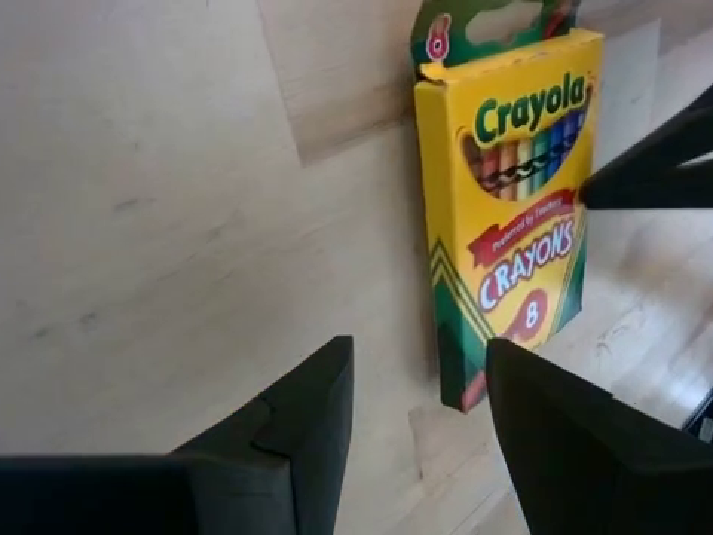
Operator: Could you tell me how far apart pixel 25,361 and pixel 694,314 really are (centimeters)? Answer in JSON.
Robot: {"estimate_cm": 34}
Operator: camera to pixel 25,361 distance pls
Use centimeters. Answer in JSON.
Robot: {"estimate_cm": 8}
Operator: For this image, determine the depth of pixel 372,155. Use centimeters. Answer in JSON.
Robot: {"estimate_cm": 11}
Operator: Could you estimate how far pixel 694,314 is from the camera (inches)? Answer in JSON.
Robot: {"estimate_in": 12}
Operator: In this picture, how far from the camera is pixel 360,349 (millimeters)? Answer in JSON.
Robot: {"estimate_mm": 129}
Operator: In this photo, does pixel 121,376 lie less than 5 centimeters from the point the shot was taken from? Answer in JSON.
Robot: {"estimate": false}
